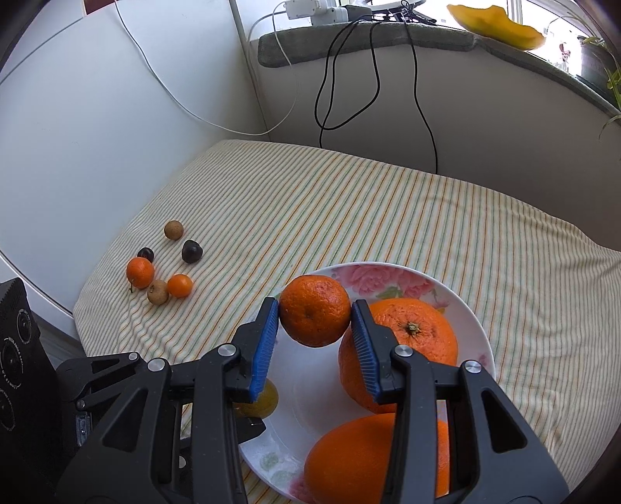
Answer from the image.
1. In terms of distance from the camera, does point (153, 178) exceed the mandarin at (314, 315)? (yes/no)
If it isn't there, say 'not visible'.
yes
2. Give the pixel coordinates of the plate. If it isn't there, say 'not visible'.
(464, 324)
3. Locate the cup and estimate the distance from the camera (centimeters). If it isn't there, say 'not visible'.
not visible
